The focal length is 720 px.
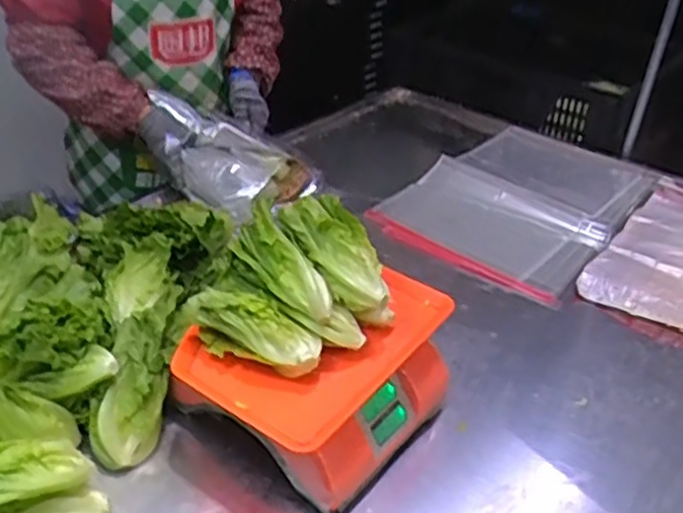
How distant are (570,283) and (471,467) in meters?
0.371

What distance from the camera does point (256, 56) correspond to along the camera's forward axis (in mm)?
1280

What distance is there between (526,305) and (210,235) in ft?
1.535

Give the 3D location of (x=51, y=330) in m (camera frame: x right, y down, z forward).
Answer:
(-0.307, 0.079, 0.767)

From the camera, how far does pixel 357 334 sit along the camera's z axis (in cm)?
78.3

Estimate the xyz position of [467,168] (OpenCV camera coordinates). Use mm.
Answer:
(221, -155, 1273)

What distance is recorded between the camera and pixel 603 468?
834 mm

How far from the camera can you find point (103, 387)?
802mm

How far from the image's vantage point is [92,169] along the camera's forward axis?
131.7 centimetres

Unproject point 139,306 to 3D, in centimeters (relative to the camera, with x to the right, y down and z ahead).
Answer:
(-23.7, 5.8, 84.8)

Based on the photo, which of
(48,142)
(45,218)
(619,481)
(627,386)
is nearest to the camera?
(619,481)

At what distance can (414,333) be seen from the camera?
0.850 metres

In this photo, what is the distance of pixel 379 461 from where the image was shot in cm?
78.9

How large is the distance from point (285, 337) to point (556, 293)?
0.492m

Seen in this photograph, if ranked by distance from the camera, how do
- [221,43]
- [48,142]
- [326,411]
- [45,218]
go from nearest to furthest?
[326,411], [45,218], [221,43], [48,142]

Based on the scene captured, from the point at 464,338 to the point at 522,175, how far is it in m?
0.401

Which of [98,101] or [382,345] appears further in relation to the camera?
[98,101]

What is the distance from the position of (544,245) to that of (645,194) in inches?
9.46

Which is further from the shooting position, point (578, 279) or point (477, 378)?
point (578, 279)

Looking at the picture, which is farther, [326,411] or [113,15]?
[113,15]

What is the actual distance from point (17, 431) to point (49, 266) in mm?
239

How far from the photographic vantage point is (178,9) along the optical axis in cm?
116.3

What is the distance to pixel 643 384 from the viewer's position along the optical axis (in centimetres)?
92.5
